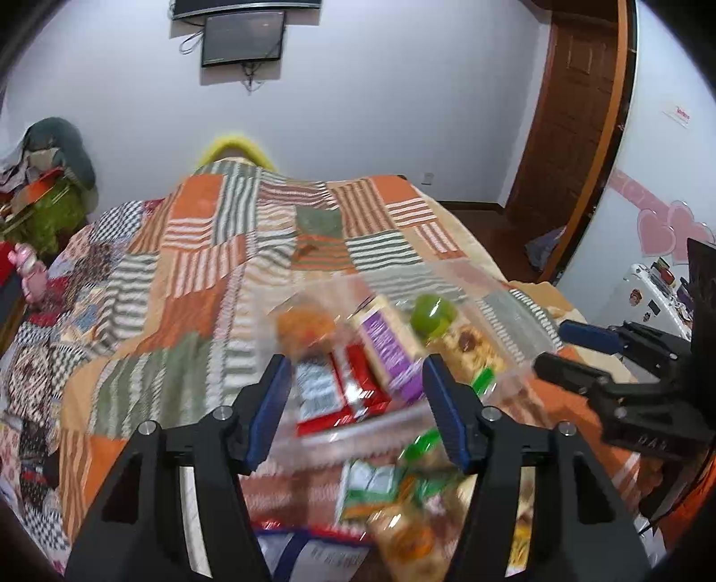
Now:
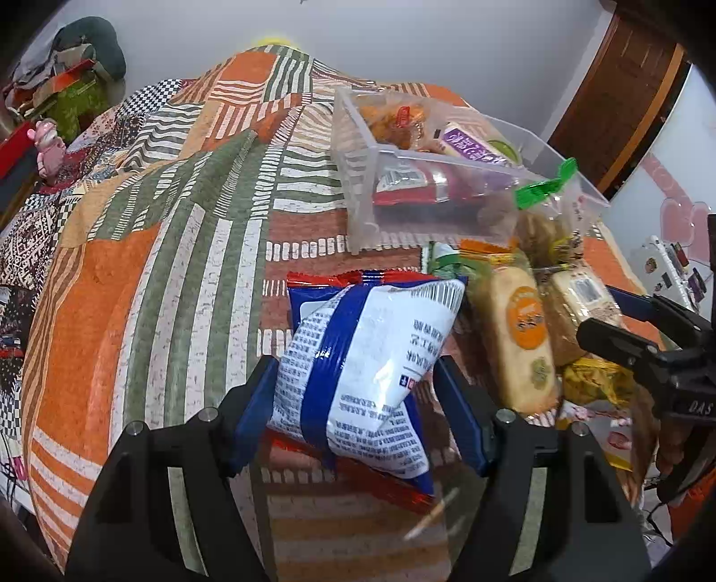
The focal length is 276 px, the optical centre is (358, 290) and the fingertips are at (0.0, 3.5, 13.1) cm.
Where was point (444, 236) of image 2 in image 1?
[364, 449]
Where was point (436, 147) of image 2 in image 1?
[357, 343]
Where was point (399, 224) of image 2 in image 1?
[324, 443]
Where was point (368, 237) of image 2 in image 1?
[299, 459]
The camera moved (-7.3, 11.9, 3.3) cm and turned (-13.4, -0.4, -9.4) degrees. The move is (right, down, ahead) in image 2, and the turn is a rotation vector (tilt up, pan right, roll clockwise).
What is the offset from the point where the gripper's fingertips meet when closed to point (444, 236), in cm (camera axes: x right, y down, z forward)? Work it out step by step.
Match in image 1: (364, 449)
Lens distortion: too large to triangulate
Depth by eye ≈ 18.5 cm
Right of the camera ≈ 6.0 cm
Down from the camera ≈ -3.8 cm
Offset = (right, down, depth) - fingertips = (6.0, -3.8, 18.5) - (0.0, 3.5, 13.1) = (6.0, -7.3, 5.4) cm
Between the fingers? no
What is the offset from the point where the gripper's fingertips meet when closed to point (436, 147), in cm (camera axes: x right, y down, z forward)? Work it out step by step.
Match in image 1: (357, 343)
Lens distortion: too large to triangulate
Depth by eye ≈ 21.8 cm
Right of the camera ≈ 7.0 cm
Down from the camera ≈ -12.9 cm
Offset = (right, down, depth) - fingertips = (7.0, -12.9, 21.8) - (0.0, 3.5, 13.1) = (7.0, -16.4, 8.7) cm
Between the fingers? no
